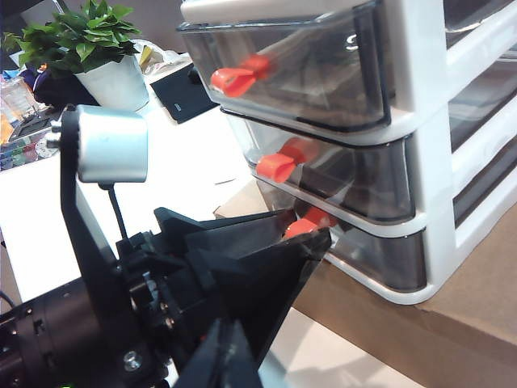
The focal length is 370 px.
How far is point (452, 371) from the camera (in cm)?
21.2
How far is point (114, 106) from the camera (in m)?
0.926
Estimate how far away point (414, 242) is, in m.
0.172
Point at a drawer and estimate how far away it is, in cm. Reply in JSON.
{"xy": [311, 70], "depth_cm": 14.3}
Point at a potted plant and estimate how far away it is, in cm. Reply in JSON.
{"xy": [86, 44], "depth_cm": 79.4}
